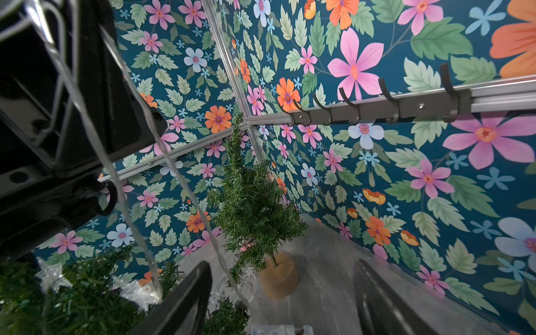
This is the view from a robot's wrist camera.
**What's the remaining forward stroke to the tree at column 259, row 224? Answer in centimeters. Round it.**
24 cm

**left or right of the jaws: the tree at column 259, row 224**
left

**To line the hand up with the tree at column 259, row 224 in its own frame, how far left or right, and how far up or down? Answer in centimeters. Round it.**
left by 4 cm; down by 20 cm

